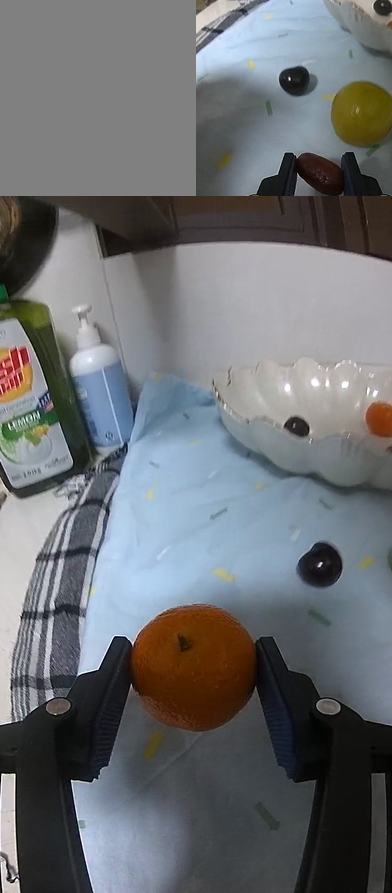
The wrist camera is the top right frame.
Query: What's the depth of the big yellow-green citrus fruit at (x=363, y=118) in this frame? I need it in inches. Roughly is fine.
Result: 5 in
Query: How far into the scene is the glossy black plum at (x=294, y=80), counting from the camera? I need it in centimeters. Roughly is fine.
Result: 20 cm
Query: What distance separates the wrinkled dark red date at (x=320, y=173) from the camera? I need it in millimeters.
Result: 106 mm
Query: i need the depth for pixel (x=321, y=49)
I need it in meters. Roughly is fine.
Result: 0.25 m
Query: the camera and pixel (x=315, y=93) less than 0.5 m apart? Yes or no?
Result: yes
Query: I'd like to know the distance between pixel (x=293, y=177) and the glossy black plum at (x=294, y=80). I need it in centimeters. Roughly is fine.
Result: 11 cm
